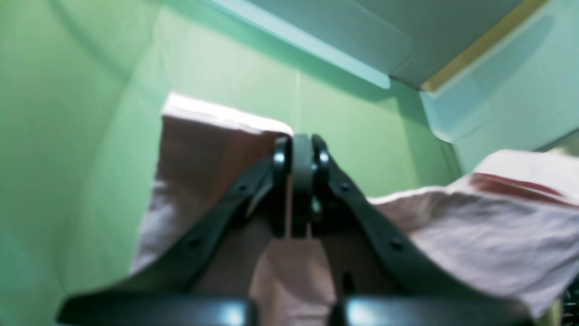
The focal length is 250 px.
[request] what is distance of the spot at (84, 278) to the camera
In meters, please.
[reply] 0.215 m
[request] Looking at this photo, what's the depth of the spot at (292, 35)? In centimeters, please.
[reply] 55.1 cm
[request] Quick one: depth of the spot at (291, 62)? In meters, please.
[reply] 0.496 m
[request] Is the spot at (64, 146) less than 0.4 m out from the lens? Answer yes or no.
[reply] Yes
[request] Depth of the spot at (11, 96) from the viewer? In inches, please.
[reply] 10.0 in
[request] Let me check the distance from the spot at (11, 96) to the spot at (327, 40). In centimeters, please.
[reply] 55.0 cm
